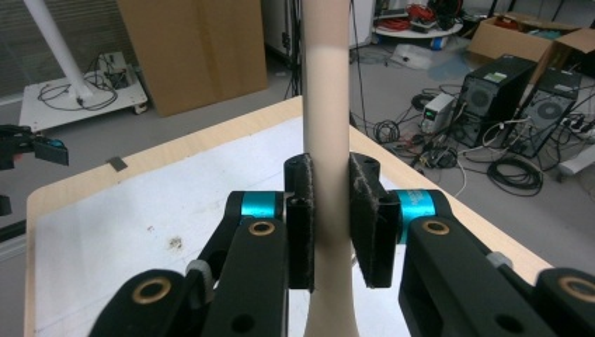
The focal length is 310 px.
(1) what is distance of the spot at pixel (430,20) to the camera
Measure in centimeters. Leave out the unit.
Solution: 253.8
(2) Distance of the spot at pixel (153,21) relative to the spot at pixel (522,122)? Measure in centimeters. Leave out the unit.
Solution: 191.1
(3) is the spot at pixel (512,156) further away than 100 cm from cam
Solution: yes
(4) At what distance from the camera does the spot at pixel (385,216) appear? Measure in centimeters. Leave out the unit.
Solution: 7.5
